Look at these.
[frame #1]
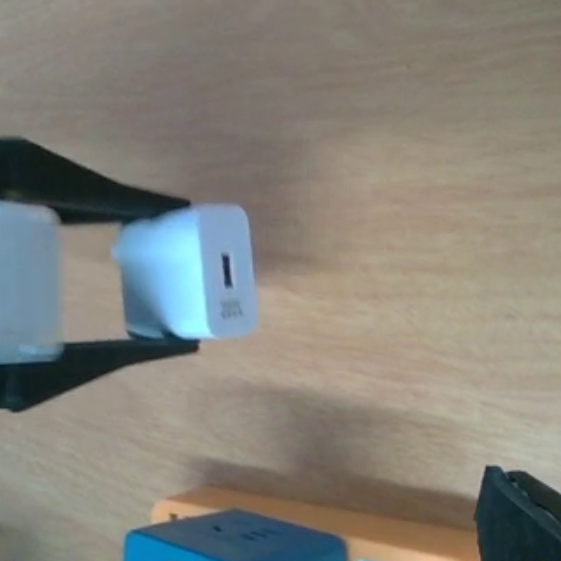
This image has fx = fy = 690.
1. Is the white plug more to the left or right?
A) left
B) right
A
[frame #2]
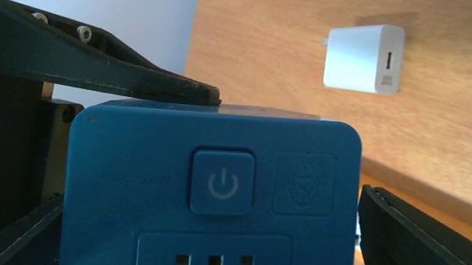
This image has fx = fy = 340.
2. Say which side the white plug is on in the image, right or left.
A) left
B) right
B
